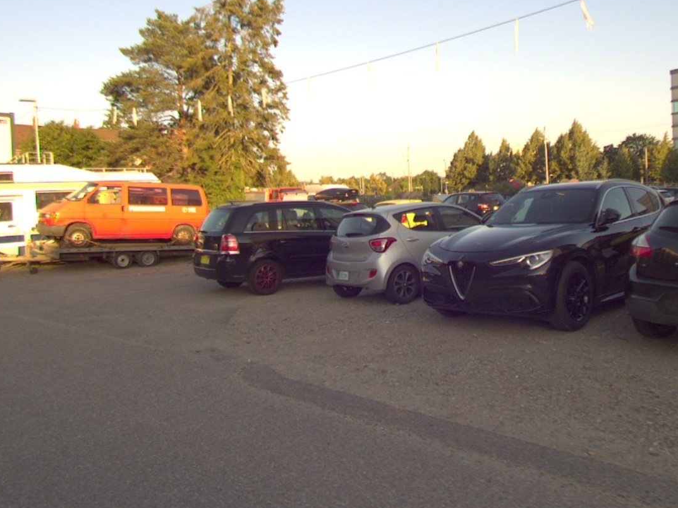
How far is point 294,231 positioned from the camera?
1159 centimetres

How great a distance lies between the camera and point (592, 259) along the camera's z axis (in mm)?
6703

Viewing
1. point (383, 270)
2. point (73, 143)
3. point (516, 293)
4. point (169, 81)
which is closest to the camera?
point (516, 293)

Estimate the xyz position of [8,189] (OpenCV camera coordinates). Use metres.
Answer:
(-9.52, -1.89, 19.21)

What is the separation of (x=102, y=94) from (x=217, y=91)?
36.6 feet

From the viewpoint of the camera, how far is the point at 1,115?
28.4 meters

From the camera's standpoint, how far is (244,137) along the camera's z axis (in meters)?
43.7

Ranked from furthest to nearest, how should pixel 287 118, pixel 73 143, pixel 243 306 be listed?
pixel 73 143
pixel 287 118
pixel 243 306

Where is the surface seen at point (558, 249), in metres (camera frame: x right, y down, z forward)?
(2.29, -0.04, 6.41)

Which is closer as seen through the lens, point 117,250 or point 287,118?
point 117,250

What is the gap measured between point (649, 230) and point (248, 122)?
130 feet

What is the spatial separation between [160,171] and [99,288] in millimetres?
35304

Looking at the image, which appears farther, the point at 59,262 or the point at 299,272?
the point at 59,262

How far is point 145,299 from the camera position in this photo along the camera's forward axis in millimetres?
11848

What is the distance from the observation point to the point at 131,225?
18.7 meters

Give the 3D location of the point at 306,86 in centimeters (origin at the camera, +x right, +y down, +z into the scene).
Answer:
(-71, -369, 1414)

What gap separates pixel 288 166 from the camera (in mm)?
44844

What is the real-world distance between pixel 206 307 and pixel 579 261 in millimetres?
6091

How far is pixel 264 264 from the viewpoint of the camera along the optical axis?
1132 centimetres

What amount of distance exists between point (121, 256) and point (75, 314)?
27.9 ft

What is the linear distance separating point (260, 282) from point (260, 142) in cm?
3328

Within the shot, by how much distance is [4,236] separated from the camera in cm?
1939

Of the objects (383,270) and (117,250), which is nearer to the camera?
(383,270)
